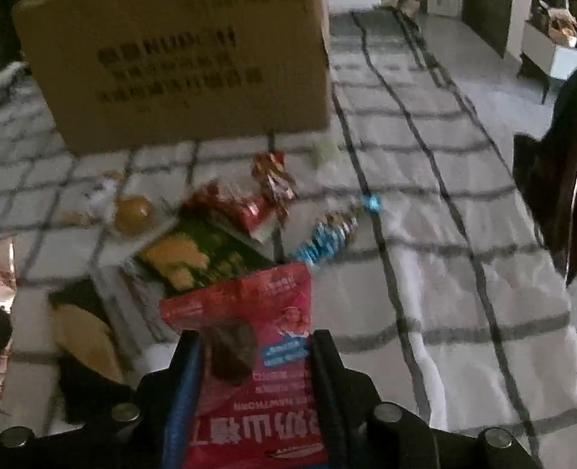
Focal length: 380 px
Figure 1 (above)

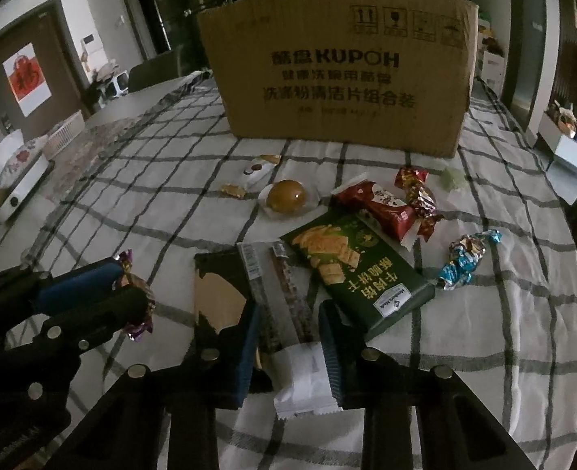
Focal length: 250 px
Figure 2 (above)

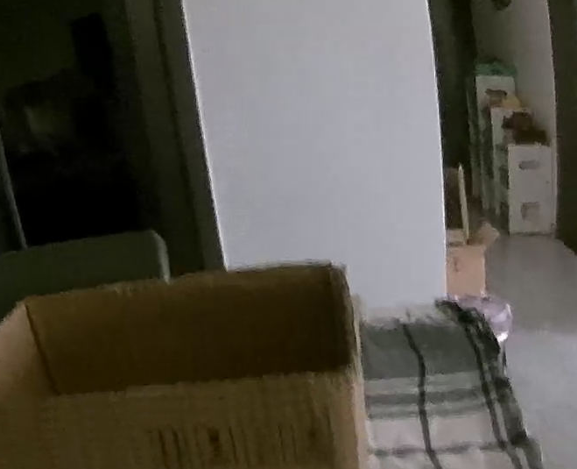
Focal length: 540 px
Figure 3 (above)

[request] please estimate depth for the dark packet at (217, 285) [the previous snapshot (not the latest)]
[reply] 14.0 cm
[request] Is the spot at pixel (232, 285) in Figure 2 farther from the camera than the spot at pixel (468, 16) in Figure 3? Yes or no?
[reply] No
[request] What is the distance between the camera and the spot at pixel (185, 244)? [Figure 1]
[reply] 21.2 cm
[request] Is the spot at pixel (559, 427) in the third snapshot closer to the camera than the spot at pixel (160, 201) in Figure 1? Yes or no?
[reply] No
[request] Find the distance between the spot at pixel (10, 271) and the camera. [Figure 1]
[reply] 13.7 cm
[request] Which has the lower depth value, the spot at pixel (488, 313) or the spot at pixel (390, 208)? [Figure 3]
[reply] The spot at pixel (390, 208)
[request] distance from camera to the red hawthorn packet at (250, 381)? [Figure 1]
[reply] 10.1 cm
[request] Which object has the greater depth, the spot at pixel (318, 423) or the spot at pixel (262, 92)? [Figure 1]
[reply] The spot at pixel (262, 92)
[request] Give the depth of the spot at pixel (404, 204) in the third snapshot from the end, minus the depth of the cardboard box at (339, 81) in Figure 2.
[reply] 5.7 cm
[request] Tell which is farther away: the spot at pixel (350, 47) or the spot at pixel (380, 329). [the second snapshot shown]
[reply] The spot at pixel (350, 47)
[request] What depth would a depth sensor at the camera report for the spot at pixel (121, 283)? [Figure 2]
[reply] 11.5 cm
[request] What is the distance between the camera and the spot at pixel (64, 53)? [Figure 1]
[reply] 22.9 cm
